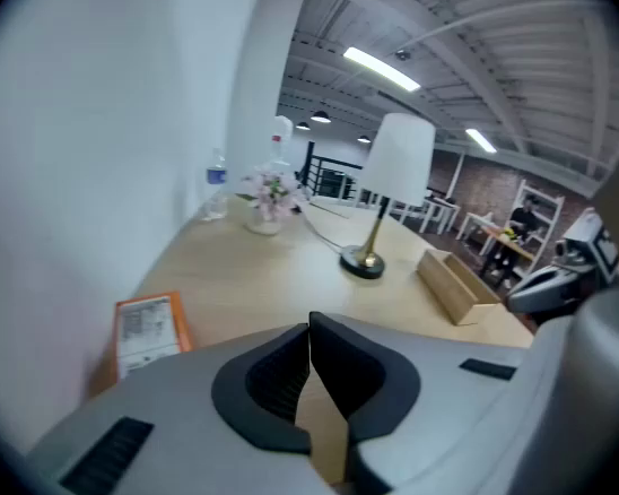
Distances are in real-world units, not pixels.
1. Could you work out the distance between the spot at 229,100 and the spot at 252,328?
1009 mm
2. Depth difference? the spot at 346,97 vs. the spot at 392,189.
3122 mm
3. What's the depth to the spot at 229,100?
639 mm
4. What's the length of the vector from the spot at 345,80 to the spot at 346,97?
727 mm
